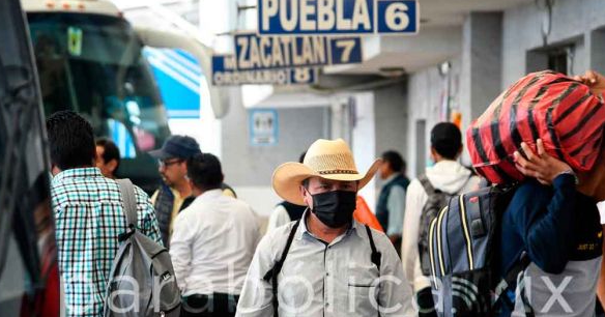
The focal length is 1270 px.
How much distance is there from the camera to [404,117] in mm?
26641

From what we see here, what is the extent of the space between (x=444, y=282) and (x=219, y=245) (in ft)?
11.0

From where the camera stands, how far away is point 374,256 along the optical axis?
5.40m

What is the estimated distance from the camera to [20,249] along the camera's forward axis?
3666mm

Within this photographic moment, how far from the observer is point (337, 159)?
571 centimetres

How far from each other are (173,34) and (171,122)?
1742 cm

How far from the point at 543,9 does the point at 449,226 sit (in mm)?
8996

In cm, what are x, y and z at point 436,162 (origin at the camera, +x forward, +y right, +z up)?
(866, 91, -2)

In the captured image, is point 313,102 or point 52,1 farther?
point 313,102

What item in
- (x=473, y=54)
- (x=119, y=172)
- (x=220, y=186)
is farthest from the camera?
(x=473, y=54)

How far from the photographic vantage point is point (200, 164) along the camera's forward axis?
26.7 feet

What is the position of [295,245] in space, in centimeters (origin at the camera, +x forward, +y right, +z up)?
(544, -3, -37)

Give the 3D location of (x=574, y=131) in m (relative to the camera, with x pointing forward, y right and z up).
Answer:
(4.29, 0.92, 0.09)

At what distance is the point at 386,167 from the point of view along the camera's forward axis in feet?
43.8

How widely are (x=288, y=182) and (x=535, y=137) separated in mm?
1809

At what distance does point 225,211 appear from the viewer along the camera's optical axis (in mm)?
7902

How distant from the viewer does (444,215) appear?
184 inches

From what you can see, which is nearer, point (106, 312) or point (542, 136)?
point (542, 136)

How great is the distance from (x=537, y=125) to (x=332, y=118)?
34.9m

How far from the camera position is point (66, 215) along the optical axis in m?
5.79

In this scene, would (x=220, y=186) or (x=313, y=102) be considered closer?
(x=220, y=186)

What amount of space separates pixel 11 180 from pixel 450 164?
5.05m

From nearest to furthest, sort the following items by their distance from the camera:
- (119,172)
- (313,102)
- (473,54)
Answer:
(119,172) → (473,54) → (313,102)
